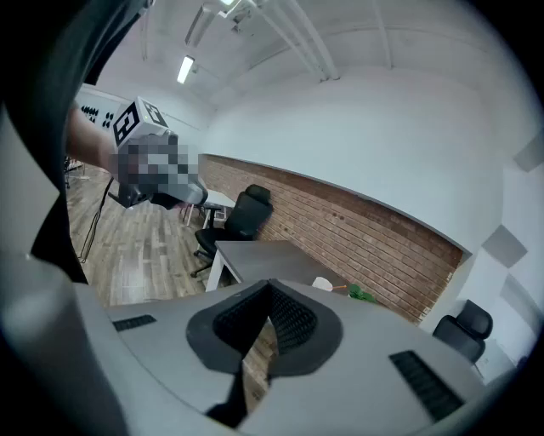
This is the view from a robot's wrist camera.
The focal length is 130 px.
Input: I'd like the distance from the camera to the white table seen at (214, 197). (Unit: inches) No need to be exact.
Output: about 67 inches
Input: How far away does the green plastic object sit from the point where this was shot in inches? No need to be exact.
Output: about 21 inches
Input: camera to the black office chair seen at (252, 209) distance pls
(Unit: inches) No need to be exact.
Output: about 61 inches
